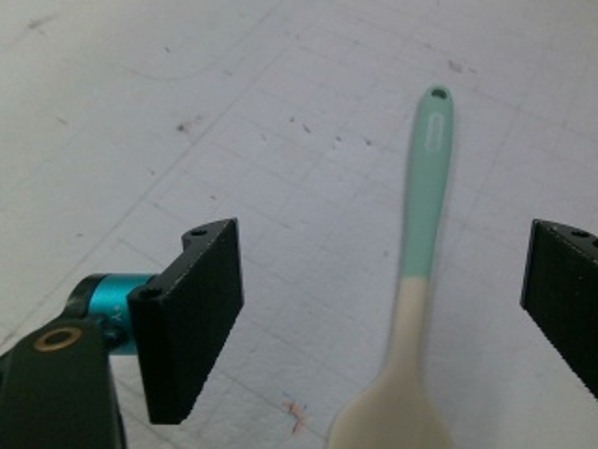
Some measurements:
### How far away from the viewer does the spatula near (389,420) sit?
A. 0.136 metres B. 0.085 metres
A

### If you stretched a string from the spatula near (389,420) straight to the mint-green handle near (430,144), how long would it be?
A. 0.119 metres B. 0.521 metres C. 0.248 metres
A

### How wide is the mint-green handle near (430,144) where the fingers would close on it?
0.017 metres

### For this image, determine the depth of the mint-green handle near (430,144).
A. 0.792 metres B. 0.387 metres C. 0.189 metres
C

